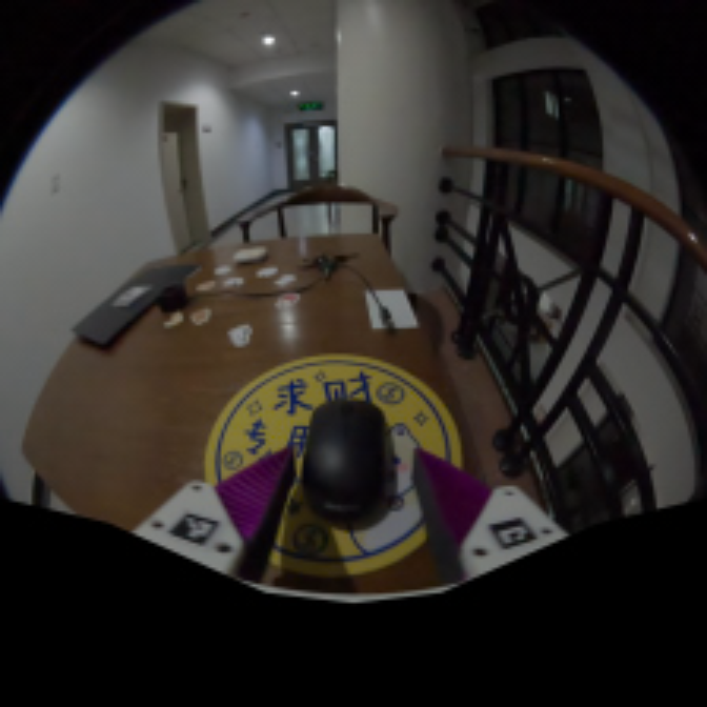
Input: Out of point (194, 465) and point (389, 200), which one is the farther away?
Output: point (389, 200)
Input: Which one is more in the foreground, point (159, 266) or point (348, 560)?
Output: point (348, 560)
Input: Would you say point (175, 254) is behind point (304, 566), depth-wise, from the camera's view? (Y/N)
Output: Y.
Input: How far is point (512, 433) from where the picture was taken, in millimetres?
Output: 803
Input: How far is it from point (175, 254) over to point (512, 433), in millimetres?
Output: 3423
